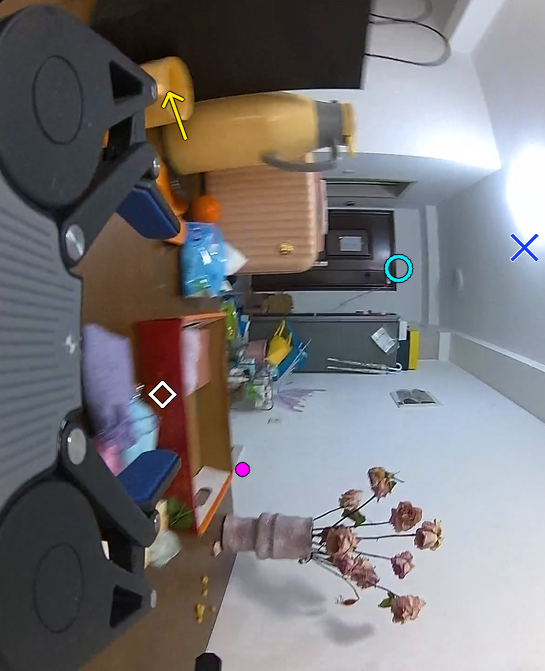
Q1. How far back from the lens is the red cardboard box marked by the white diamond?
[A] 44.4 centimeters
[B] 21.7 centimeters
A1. A

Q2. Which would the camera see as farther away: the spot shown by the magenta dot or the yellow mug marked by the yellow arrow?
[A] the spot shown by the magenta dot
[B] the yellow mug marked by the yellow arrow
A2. A

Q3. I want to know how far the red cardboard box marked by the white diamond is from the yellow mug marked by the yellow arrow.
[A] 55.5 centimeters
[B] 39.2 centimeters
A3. B

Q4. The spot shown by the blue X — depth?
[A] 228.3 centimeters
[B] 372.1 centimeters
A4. A

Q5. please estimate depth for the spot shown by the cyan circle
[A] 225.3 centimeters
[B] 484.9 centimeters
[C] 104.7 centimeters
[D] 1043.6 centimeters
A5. B

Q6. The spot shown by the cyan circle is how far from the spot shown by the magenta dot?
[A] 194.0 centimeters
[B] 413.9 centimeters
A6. B

